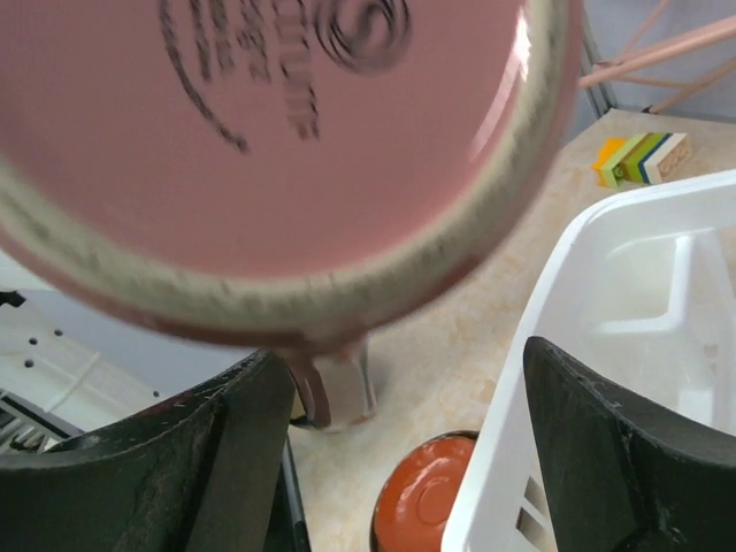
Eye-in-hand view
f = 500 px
Tell me the along-axis distance from the gripper's tips to the dish rack at pixel [705, 293]. Answer in millimeters. No need to be exact.
Answer:
155
Give me the side offset to the pink cup, measured from the fingertips. Answer in millimeters. No need to be exact. Count right as positive.
Answer:
-16
Please say if the dish rack at pixel [705, 293] is on the left or right of the tool.
Answer:
right
